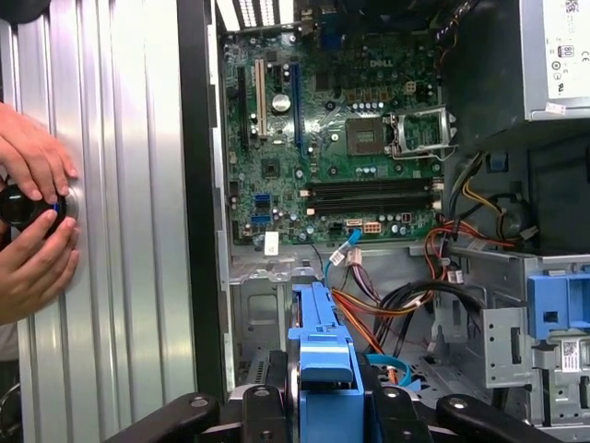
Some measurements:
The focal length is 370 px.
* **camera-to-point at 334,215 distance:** 42 cm
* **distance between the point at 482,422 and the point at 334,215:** 33 cm
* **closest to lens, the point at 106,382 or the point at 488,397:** the point at 488,397
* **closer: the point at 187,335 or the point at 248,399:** the point at 248,399
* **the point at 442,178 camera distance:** 41 cm
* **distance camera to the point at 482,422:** 10 cm
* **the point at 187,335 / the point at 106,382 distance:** 12 cm
